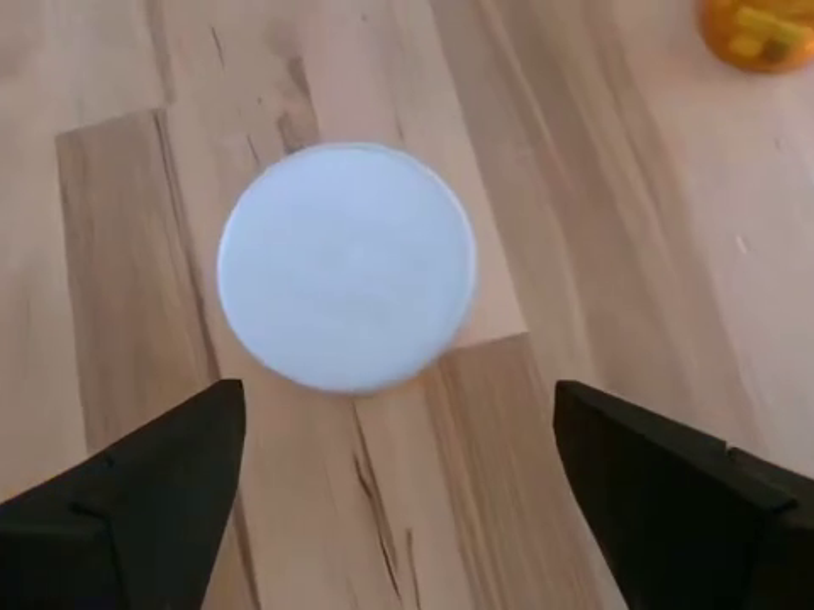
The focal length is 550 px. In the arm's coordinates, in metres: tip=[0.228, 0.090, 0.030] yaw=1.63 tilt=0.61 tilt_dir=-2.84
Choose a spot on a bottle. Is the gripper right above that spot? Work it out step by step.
Bottle: at (765, 34)
Going straight down, the gripper lands at: (409, 400)
Error right in the image ≈ 0.098 m
Error up in the image ≈ 0.100 m
Image right, in the arm's axes = (cos(yaw), sin(yaw)) = (cos(1.63), sin(1.63)) = (-0.059, 0.998)
Image up, in the arm's axes = (-sin(yaw), cos(yaw)) = (-0.998, -0.059)
Move = error right * image right + error up * image up = 0.098 * (-0.059, 0.998) + 0.100 * (-0.998, -0.059) = (-0.106, 0.092) m
Goal = tip + move = (0.228, 0.090) + (-0.106, 0.092) = (0.122, 0.182) m
Distance to move = sqrt((-0.106)^2 + 0.092^2) = 0.140 m
Lined up (within 0.02 m)? 0.140 >= 0.02, so no
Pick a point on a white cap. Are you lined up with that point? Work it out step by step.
White cap: at (348, 260)
Going straight down, the gripper lands at: (409, 400)
Error right in the image ≈ -0.008 m
Error up in the image ≈ 0.021 m
Image right, in the arm's axes = (cos(yaw), sin(yaw)) = (cos(1.63), sin(1.63)) = (-0.059, 0.998)
Image up, in the arm's axes = (-sin(yaw), cos(yaw)) = (-0.998, -0.059)
Move = error right * image right + error up * image up = -0.008 * (-0.059, 0.998) + 0.021 * (-0.998, -0.059) = (-0.020, -0.009) m
Goal = tip + move = (0.228, 0.090) + (-0.020, -0.009) = (0.208, 0.081) m
Distance to move = sqrt((-0.020)^2 + (-0.009)^2) = 0.022 m
Lined up (within 0.02 m)? 0.022 >= 0.02, so no
